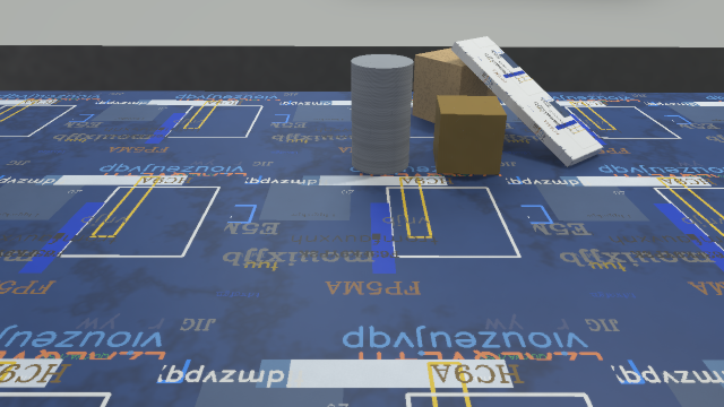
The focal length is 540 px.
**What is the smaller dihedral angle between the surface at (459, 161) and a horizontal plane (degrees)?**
90°

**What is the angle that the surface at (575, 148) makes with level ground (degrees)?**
28°

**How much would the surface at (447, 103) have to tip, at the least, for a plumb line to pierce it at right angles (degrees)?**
0°

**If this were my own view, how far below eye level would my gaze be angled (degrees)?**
27°

